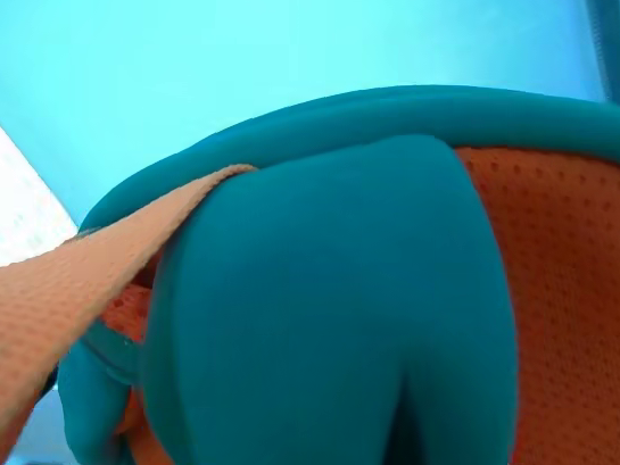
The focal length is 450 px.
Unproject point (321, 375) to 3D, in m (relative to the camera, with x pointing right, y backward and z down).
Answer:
(0.002, -0.064, 0.020)

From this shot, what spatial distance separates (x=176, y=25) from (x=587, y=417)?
2.022 ft

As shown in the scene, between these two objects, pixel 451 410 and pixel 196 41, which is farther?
pixel 196 41

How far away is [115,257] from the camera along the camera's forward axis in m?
0.065

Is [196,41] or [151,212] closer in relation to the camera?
[151,212]

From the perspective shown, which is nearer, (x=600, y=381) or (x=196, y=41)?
(x=600, y=381)

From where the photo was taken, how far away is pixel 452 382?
66mm

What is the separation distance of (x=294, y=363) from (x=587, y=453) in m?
0.101

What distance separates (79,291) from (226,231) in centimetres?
2.3

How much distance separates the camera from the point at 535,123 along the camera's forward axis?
87mm

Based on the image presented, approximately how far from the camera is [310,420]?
0.063 metres

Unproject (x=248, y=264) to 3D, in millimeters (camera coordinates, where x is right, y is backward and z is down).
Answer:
(-9, -66, 5)

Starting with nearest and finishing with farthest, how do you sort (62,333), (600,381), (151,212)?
(62,333) → (151,212) → (600,381)

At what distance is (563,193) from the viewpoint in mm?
91

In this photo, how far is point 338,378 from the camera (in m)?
0.064

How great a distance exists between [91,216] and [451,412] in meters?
0.079

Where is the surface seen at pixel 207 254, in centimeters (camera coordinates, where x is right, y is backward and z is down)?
(-1.5, -6.7, 0.3)

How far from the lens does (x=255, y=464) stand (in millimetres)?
62

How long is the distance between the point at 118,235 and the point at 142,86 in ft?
2.079

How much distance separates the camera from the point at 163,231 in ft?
0.209

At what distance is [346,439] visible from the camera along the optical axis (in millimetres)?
63

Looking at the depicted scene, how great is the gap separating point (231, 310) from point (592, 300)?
3.13 inches

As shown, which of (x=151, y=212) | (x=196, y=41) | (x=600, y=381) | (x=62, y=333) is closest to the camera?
(x=62, y=333)
